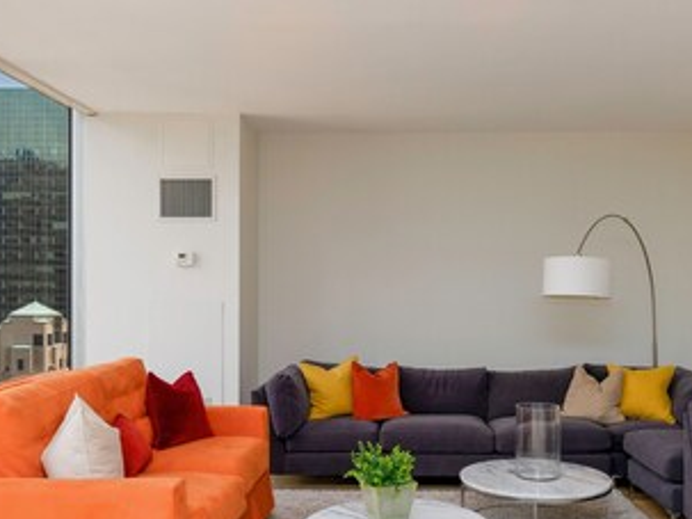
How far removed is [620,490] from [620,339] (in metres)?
1.46

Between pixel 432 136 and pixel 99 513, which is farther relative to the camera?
pixel 432 136

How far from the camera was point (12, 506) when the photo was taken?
2494 millimetres

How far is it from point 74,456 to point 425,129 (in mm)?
3935

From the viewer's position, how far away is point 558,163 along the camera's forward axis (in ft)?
19.3

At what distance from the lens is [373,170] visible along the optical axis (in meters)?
5.97

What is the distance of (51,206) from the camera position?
5.21 metres

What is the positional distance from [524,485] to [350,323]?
2.55 metres

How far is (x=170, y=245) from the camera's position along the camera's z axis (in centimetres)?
537

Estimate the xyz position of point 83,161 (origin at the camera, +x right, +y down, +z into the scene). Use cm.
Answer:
(-198, -73, 548)

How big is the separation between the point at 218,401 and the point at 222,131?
2020 mm

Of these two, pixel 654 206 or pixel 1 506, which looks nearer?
pixel 1 506

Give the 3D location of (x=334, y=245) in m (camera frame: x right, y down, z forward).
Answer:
(-0.09, -0.10, 5.94)

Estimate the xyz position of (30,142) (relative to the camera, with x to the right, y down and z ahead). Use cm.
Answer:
(-215, -79, 497)

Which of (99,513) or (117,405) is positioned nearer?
(99,513)

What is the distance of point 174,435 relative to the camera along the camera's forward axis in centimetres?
393

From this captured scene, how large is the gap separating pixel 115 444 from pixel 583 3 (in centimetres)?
290

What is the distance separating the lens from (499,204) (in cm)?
590

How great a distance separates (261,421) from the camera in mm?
4202

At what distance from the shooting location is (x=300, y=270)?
594 cm

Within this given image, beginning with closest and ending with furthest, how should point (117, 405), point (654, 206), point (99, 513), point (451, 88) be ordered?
point (99, 513)
point (117, 405)
point (451, 88)
point (654, 206)

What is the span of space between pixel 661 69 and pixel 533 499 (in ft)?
8.81

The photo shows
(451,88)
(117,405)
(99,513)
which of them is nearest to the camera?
(99,513)
